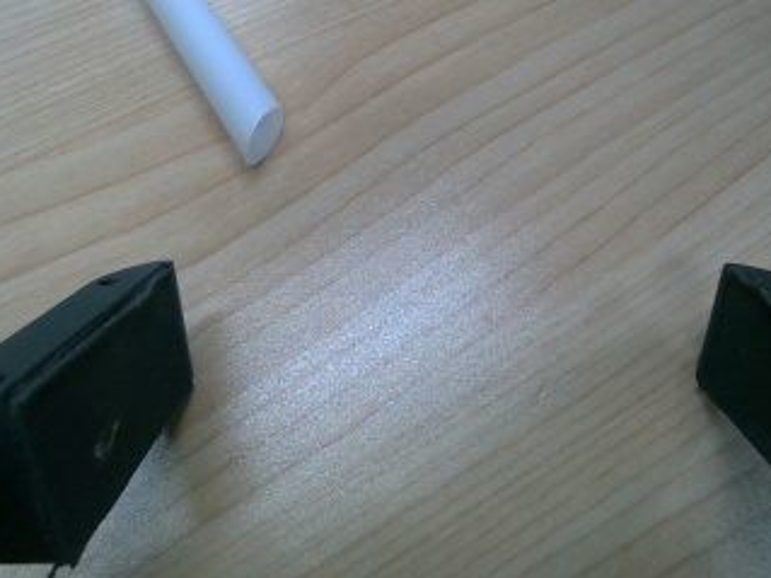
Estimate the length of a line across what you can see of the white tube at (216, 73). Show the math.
Real span ≈ 1.2 cm
Edges: (198, 85), (245, 56)
Span in pixels = √((245 - 198)² + (85 - 56)²) = 55 px
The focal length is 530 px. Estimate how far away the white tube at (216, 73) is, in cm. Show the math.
Distance from the camera = focal length · real span / span in pixels = 530 · 1.2 / 55 = 11.6 cm
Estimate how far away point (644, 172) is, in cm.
11.5
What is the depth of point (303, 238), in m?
0.108
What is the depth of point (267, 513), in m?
0.088
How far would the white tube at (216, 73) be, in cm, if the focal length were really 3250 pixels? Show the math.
Distance from the camera = focal length · real span / span in pixels = 3250 · 1.2 / 55 = 70.9 cm
